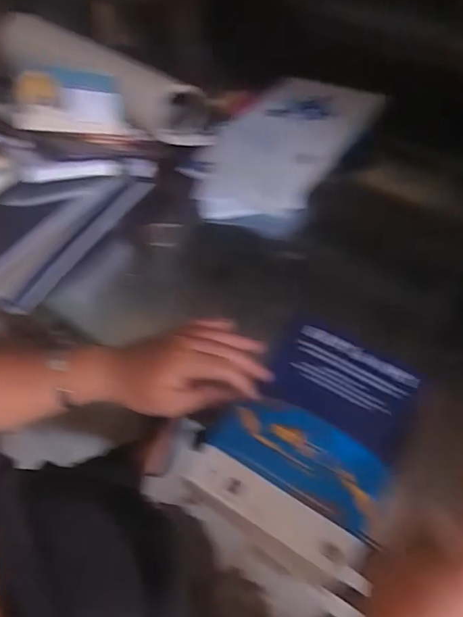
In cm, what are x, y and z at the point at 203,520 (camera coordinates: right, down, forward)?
(-7.2, 55.3, 111.6)

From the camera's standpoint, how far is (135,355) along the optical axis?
0.44 m

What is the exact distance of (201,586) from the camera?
105.5cm

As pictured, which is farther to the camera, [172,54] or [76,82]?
[172,54]

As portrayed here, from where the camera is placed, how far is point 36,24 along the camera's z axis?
72.3 cm

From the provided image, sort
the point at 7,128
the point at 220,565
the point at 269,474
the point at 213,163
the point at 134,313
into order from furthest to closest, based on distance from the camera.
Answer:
the point at 220,565
the point at 213,163
the point at 134,313
the point at 7,128
the point at 269,474

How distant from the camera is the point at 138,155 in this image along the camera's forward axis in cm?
68.4

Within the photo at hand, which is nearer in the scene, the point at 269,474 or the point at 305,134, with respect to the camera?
the point at 269,474

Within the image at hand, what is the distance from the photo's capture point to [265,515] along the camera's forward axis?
1.259 ft

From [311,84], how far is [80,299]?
0.50 m

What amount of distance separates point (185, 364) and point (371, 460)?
196 millimetres

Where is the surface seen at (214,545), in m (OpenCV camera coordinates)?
(-0.043, 0.607, 1.093)

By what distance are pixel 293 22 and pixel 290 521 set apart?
70.4 cm

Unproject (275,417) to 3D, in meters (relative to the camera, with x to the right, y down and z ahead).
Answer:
(0.042, 0.109, 0.444)

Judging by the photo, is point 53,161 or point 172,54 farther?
point 172,54

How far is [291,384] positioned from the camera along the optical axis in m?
0.47

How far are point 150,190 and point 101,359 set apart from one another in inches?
13.75

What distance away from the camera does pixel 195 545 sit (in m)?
1.10

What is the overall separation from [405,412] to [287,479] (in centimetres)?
13.8

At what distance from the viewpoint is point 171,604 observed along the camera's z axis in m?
0.49

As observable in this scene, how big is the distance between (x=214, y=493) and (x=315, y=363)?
0.18 metres

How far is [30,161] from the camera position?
56.3cm

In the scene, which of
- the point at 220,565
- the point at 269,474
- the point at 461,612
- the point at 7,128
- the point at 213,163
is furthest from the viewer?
the point at 220,565
